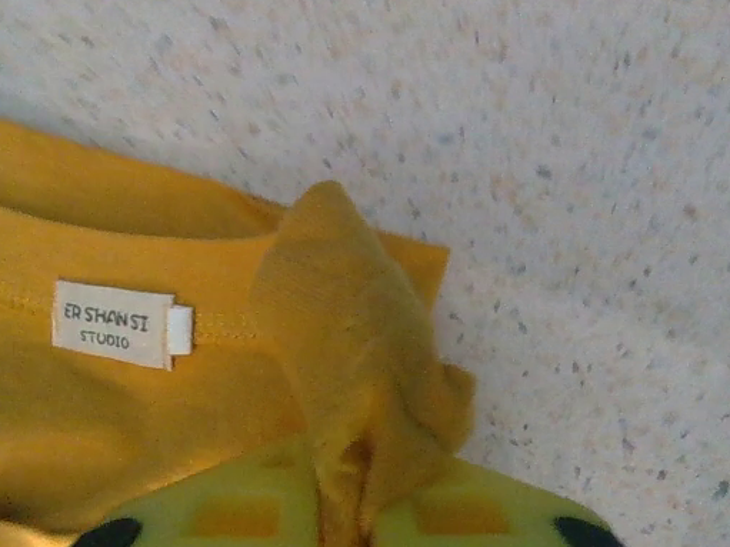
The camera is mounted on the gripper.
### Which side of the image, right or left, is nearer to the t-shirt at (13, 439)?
Left.

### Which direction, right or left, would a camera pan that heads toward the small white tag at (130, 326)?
Left.

